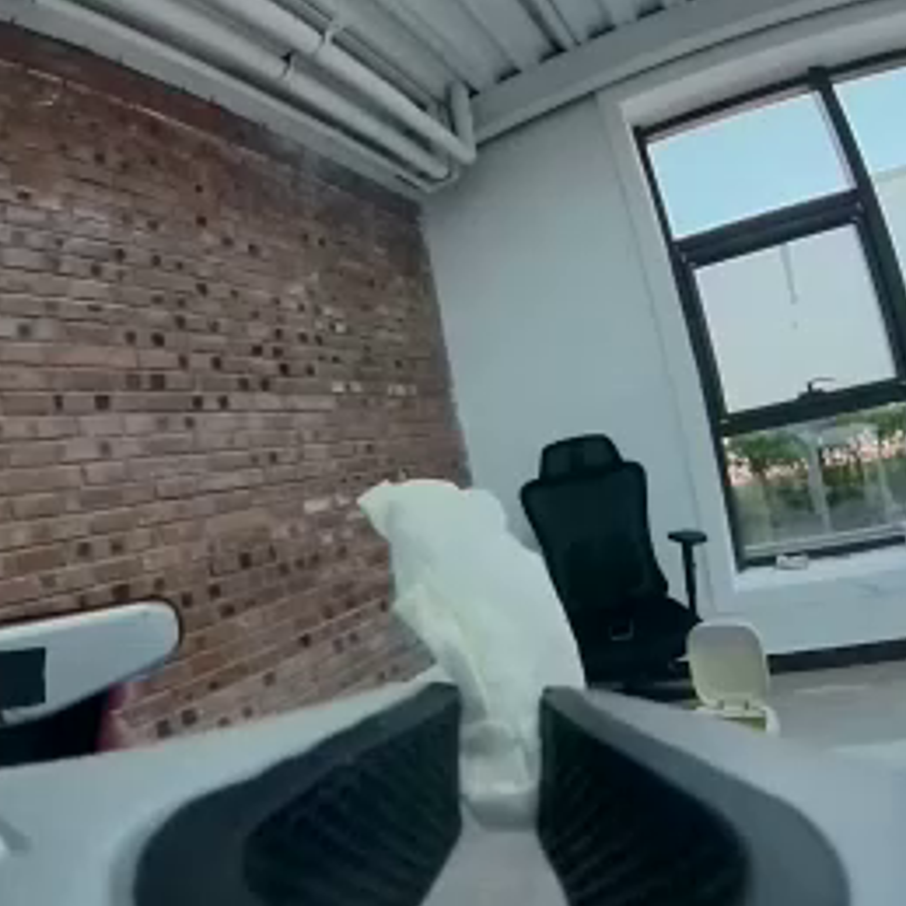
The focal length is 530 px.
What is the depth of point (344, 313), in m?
2.02
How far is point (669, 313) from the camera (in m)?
2.15
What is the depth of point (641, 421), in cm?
221.5
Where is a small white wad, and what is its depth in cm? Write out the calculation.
Pixel: (463, 585)
Edges: (431, 480), (537, 769)
Size in pixels = sqrt((537 - 431)^2 + (769 - 480)^2) = 308 px
Physical size: about 6.9 cm
Distance = focal length * physical size / size in pixels = 530 * 6.9 / 308 = 11.9 cm
